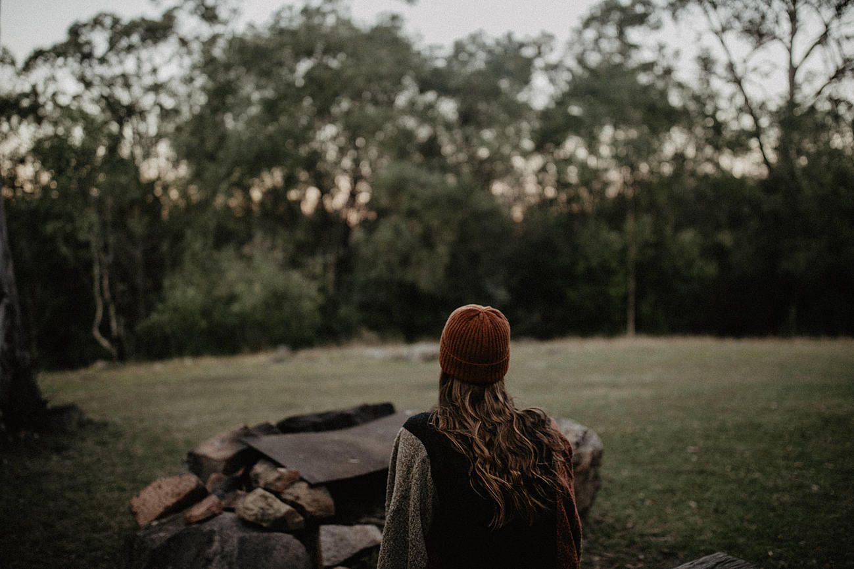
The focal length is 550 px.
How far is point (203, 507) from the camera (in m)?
3.807
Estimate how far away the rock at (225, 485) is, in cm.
437.1
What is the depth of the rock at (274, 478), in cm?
393.9
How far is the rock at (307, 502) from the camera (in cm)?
384.6
